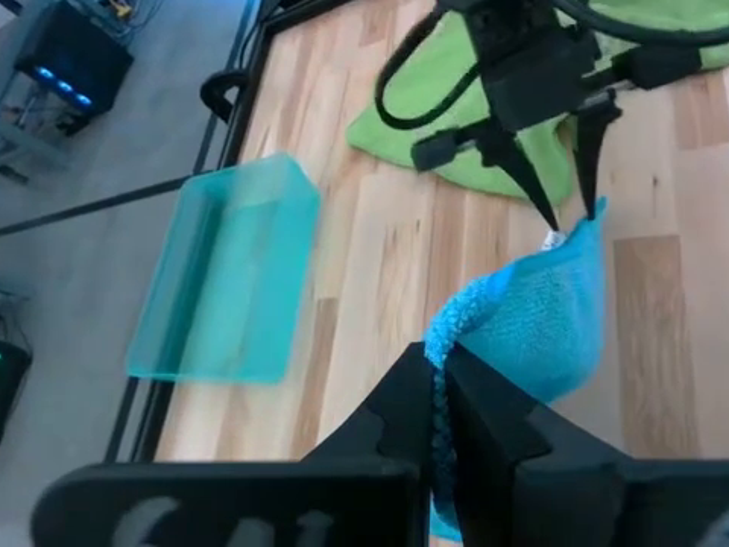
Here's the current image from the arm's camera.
Please tell me the depth of the spot at pixel [248, 108] as seen from the camera.
74 centimetres.
Find the distance between the spot at pixel [252, 210] and the spot at pixel [58, 81].
295 centimetres.
Is the spot at pixel [88, 430] nearer to the point the photo was taken from than the spot at pixel [56, 269]?
Yes.
Report the depth value at the spot at pixel [252, 210].
65 centimetres.
i need the depth for the spot at pixel [706, 35]
27 centimetres.
Let me know the depth of the spot at pixel [58, 81].
289 centimetres.
Is the gap between the camera and the spot at pixel [20, 228] smaller than 100 centimetres?
No.
what's the real distance the spot at pixel [248, 108] to the spot at pixel [56, 269]
232 centimetres.
